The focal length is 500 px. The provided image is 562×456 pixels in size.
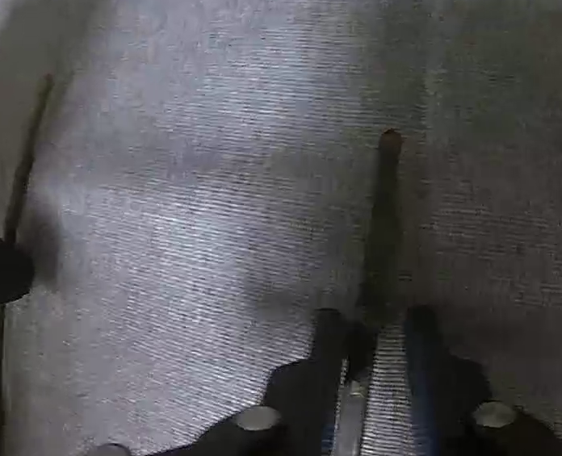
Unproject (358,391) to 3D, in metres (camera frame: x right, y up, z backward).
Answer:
(0.018, -0.041, -0.118)

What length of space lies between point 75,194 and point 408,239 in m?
0.111

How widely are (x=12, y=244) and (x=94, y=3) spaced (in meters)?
0.098

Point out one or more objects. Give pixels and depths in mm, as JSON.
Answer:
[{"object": "dark handle", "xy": [383, 205], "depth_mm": 122}]

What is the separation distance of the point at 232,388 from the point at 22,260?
3.44 inches

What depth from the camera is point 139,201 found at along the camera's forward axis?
149mm

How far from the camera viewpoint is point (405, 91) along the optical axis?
0.407 feet

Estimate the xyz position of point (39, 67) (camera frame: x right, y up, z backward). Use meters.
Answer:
(-0.101, 0.062, -0.180)

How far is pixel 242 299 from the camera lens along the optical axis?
0.436ft

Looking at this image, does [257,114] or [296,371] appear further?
[257,114]

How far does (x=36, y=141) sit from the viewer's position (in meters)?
0.173

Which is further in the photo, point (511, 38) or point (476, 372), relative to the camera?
point (511, 38)

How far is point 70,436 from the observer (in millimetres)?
153

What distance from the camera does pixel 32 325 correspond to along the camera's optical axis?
16.2 cm

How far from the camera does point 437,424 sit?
0.079m

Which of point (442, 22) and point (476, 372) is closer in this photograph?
point (476, 372)

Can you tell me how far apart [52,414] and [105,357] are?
1.50 inches

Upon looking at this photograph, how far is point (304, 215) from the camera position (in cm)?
12.9
